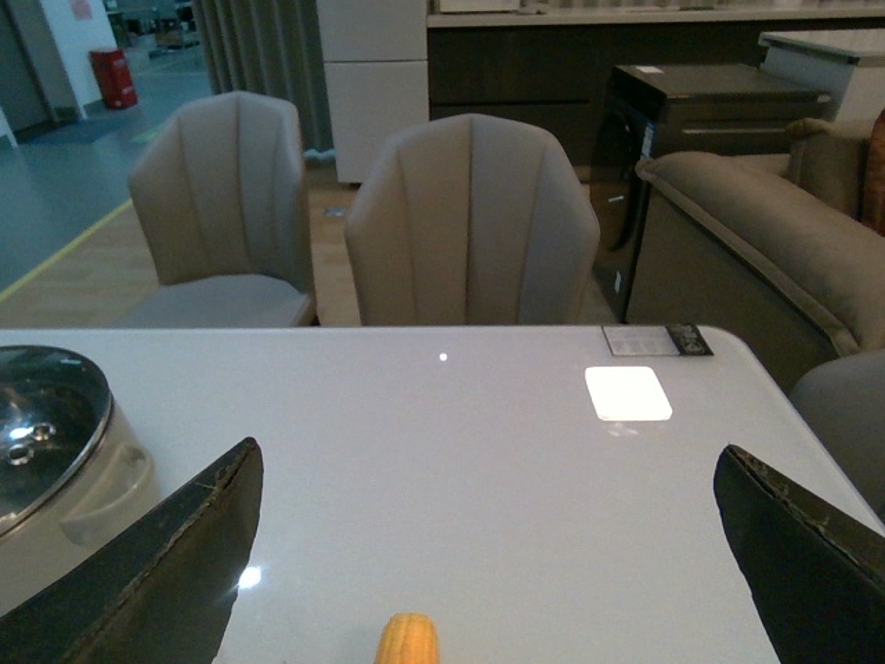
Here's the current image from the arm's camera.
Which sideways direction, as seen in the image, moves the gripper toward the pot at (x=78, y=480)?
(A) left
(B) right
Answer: A
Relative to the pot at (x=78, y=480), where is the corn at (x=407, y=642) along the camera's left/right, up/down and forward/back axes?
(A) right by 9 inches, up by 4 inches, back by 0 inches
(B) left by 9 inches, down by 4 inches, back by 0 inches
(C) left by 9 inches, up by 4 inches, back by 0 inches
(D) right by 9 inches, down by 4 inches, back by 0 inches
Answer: D
